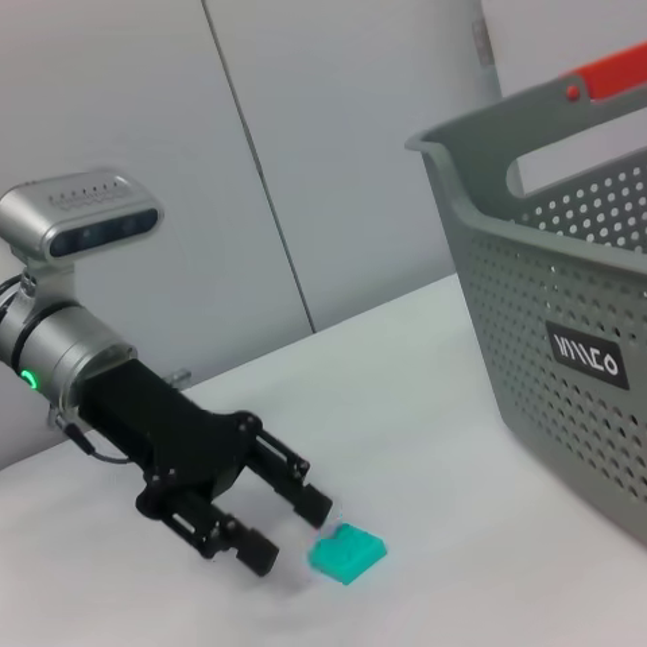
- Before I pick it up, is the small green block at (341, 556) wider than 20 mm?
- yes
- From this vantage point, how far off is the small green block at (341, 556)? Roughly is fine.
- The depth is 18 in.
